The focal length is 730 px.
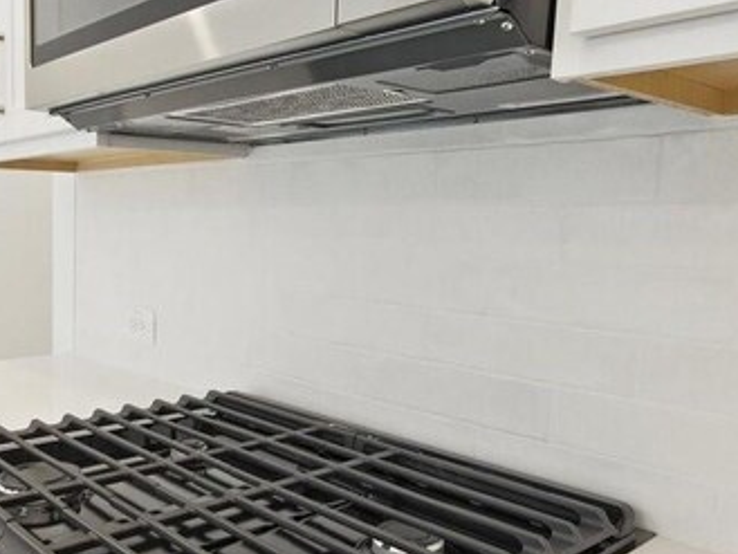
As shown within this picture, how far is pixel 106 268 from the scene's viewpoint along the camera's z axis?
1.60 metres

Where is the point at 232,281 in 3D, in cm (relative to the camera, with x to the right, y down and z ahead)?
(-25, 1, 129)

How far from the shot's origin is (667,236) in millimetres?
791

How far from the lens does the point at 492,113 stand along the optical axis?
0.89 meters

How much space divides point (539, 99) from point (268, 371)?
649 millimetres

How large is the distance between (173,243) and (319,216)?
1.36 feet

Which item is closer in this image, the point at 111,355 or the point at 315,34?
the point at 315,34

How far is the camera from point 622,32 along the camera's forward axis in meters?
0.52

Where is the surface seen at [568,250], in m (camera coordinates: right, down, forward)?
(0.23, -0.03, 0.86)

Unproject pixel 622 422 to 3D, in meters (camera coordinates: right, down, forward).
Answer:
(0.28, 0.16, 0.82)

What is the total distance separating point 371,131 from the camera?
1.03 metres

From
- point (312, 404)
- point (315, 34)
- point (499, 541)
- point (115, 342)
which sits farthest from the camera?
point (115, 342)

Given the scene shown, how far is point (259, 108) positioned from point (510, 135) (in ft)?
1.00

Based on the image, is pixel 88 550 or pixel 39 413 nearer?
pixel 88 550

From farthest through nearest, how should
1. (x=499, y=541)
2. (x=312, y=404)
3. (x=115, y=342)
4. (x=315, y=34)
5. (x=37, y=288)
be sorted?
(x=37, y=288), (x=115, y=342), (x=312, y=404), (x=499, y=541), (x=315, y=34)

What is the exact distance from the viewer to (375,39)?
0.57m

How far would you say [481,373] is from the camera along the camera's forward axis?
0.94m

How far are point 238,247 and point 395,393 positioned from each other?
0.42m

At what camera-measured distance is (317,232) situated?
114 centimetres

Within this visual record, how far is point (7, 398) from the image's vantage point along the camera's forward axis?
1.27 m

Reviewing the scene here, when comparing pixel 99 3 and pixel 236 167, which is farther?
pixel 236 167

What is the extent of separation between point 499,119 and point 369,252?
0.90 ft

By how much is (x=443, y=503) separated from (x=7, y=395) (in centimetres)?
92
